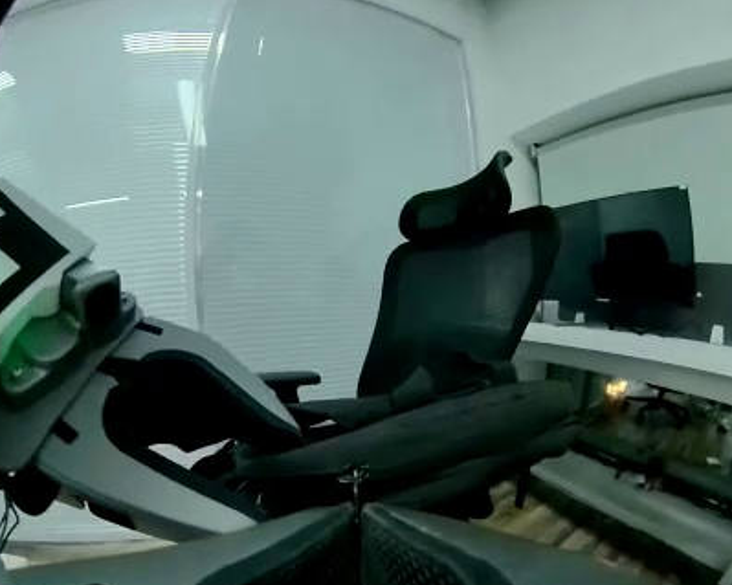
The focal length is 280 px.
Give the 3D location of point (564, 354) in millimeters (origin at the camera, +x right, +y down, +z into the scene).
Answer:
(484, 129, 586)

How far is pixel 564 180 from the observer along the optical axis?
1.38m

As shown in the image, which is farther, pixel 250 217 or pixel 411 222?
pixel 250 217

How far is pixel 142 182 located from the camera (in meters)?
0.80

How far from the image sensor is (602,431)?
144.3 cm

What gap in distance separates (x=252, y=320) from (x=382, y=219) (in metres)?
0.64

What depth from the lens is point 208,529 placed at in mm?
71

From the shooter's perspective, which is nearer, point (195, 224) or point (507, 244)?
point (507, 244)

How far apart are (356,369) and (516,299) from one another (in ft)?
2.41

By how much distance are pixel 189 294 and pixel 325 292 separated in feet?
1.55

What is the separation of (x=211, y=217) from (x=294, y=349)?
0.54 metres

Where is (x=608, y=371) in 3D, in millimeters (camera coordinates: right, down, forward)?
(533, 142, 482)

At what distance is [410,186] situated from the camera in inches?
48.00

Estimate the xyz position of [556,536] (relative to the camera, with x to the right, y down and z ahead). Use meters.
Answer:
(0.758, 0.876, 0.674)

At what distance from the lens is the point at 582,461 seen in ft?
3.69

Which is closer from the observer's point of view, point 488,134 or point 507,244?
point 507,244

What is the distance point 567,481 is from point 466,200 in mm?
1364

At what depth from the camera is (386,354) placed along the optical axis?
74.5cm

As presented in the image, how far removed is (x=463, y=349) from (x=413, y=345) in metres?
0.15

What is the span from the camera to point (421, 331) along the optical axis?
0.65m

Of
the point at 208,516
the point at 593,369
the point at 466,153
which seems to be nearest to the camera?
the point at 208,516

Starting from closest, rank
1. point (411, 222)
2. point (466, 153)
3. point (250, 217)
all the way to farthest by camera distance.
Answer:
point (411, 222)
point (250, 217)
point (466, 153)

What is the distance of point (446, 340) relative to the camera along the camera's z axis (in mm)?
571
